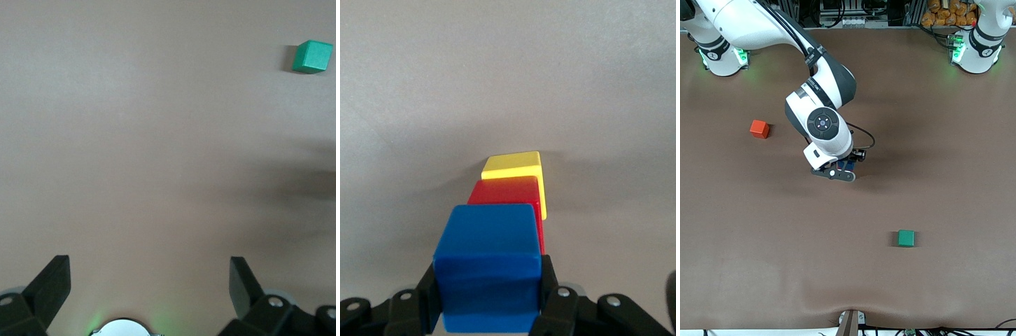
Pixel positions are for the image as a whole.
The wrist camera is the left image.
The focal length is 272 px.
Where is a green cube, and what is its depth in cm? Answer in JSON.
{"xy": [312, 57], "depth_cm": 52.5}
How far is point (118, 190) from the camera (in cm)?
63.5
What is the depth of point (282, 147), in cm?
60.9
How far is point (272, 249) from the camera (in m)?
0.662
